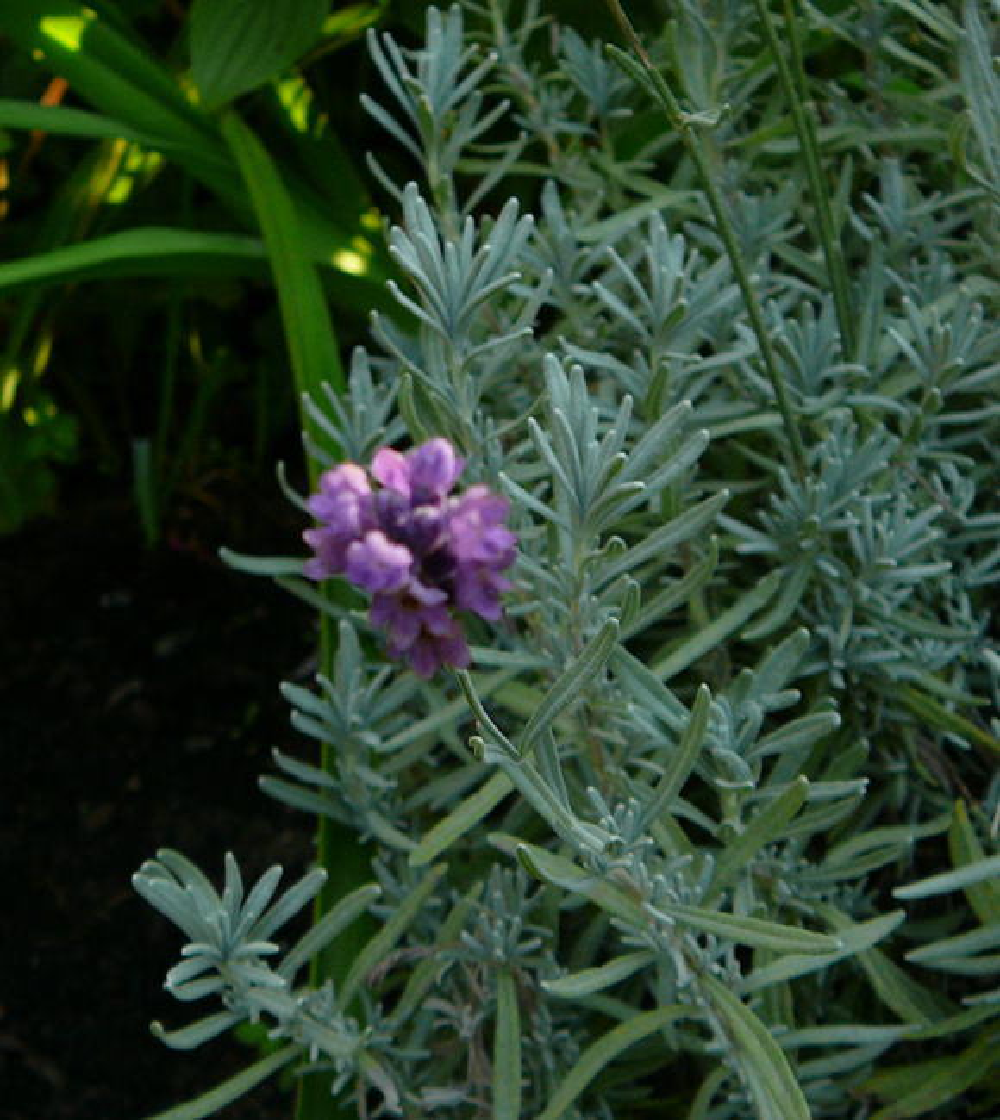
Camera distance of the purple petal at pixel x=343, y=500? approximately 289 mm
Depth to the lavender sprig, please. approximately 288 mm
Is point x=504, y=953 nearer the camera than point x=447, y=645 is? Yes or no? no
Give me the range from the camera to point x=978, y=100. approximately 421 mm
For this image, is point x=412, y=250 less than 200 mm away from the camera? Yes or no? no
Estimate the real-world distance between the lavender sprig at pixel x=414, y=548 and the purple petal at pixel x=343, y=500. approximately 10 mm
